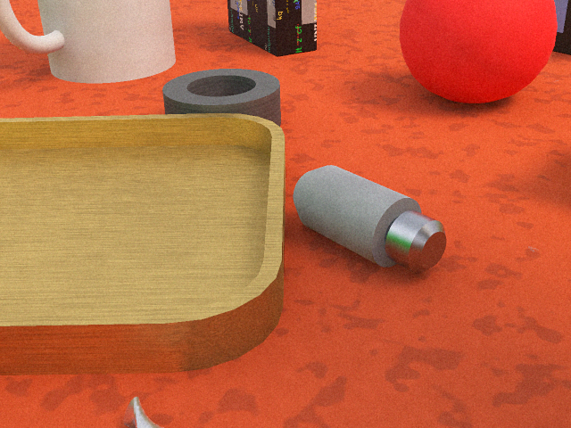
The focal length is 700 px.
What depth would a depth sensor at the camera report for the plug @ (x=368, y=218), in centimetres?
Answer:
20.9 centimeters.
What depth would a depth sensor at the camera report for the point at (x=242, y=420), in centimetres?
Answer:
16.3 centimeters.
What depth would a depth sensor at the camera report for the point at (x=164, y=272), in centimetres?
Answer:
21.5 centimeters.
What depth would a depth sensor at the camera report for the point at (x=50, y=220), in centimetres?
Answer:
24.6 centimeters.
